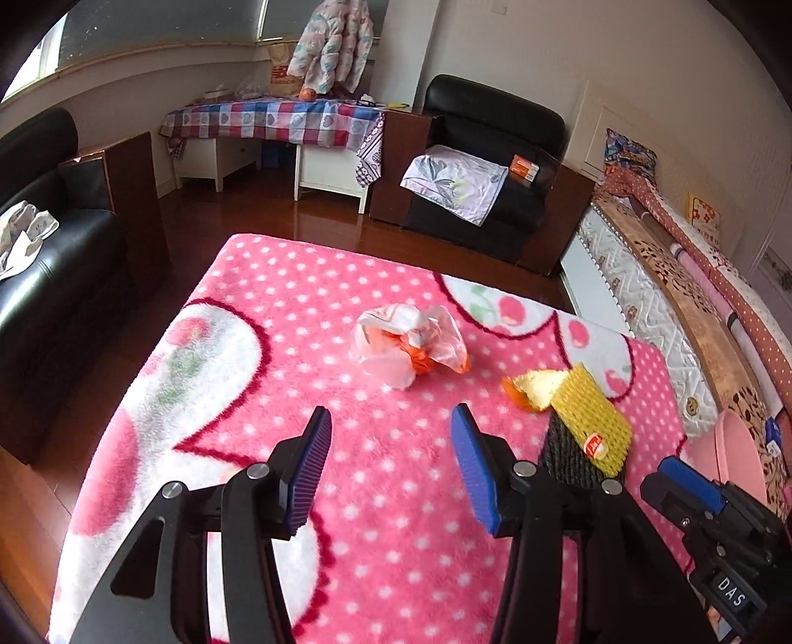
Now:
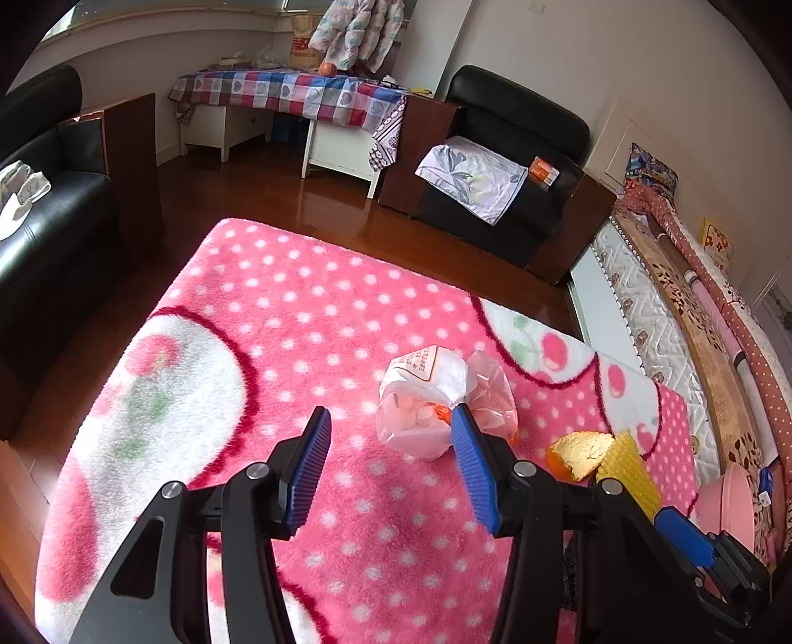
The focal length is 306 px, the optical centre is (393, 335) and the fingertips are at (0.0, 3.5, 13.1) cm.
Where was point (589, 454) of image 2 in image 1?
[549, 389]
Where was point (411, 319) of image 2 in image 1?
[384, 293]
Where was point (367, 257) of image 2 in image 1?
[349, 252]
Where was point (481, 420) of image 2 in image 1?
[435, 353]
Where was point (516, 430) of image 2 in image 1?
[464, 360]
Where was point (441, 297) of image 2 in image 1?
[408, 275]
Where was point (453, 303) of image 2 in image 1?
[419, 279]
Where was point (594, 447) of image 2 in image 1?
[554, 383]
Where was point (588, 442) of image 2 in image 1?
[548, 379]
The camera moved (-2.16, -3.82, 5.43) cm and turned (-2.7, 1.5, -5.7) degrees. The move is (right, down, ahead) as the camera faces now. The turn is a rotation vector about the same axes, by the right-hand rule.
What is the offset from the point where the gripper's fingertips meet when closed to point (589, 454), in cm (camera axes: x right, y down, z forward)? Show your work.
Match in image 1: (549, 389)
Lens distortion: too large to triangulate
Depth by eye ≈ 16.2 cm
Right of the camera ≈ 13.0 cm
Down from the camera ≈ 7.9 cm
From the fingertips = (right, down, depth) - fingertips = (13.0, 7.9, 16.2) - (0.0, 3.5, 13.1) = (13.0, 4.4, 3.1) cm
If I closed now, would that point be between the fingertips? no
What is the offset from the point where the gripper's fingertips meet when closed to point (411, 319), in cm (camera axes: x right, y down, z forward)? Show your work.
Match in image 1: (384, 293)
Lens distortion: small
Without the rotation = (384, 293) rotated by (2.7, -1.5, 5.7) degrees = (381, 277)
Parallax in y = 277 - 319 = -42 px
Pixels from centre = 277 - 335 = -58 px
Depth = (focal length · move down - pixels from centre · move ahead) / parallax = (306 · (-3.82) - (-58) · 5.43) / (-42) = (-1168.92 - (-314.94)) / (-42) = -853.98 / (-42) = 20.3 cm
Right of the camera = (x - centre x) · depth / focal length = (411 - 393) · 20.3 / 306 = 1.2 cm
Down from the camera = (y - centre y) · depth / focal length = (319 - 335) · 20.3 / 306 = -1.1 cm
From the fingertips = (right, down, depth) - fingertips = (1.2, -1.1, 20.3) - (0.0, 3.5, 13.1) = (1.2, -4.6, 7.2) cm
If I closed now, would that point be between the fingertips? no
